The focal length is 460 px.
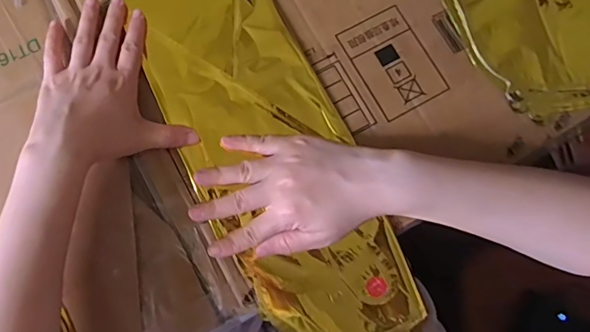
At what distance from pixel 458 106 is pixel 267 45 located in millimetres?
176

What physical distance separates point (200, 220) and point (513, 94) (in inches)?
11.75

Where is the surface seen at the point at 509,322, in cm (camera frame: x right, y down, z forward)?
(32.1, 23.8, 82.6)

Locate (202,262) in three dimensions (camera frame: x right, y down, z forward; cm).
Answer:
(-7.7, 7.8, 37.7)

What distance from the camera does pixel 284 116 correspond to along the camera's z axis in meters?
0.401

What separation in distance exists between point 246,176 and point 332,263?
0.327 ft

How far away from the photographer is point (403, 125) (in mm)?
425

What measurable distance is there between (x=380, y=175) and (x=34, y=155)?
0.252 metres

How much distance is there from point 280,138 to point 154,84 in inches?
4.62

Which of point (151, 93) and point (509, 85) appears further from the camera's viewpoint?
point (509, 85)

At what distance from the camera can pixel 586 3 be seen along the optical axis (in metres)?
0.470

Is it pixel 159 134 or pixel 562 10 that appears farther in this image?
pixel 562 10

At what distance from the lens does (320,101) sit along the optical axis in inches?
16.08

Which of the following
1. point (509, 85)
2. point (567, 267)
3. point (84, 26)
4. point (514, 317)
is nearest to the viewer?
point (84, 26)

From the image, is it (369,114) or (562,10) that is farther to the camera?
(562,10)

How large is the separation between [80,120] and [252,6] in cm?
18.4

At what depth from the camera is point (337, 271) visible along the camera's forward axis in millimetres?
398

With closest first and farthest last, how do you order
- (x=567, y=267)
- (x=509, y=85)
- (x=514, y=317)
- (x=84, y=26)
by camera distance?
(x=84, y=26) → (x=567, y=267) → (x=509, y=85) → (x=514, y=317)

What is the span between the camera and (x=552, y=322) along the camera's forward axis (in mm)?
804

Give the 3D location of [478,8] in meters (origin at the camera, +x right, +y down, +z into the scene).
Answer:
(0.163, -0.145, 0.447)

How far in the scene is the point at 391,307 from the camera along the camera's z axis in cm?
40.1

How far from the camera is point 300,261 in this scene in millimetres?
393

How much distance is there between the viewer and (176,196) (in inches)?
14.81
